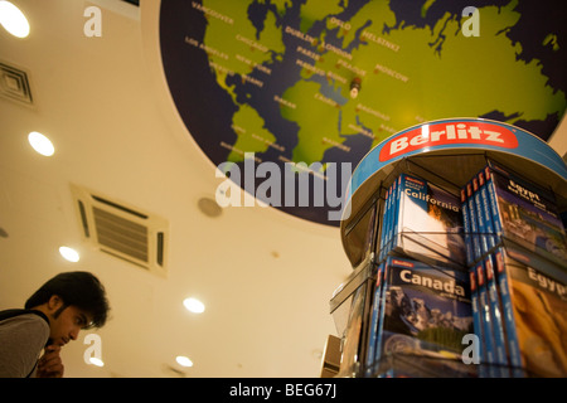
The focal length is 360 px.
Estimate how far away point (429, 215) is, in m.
1.19
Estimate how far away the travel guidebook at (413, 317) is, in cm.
97.3
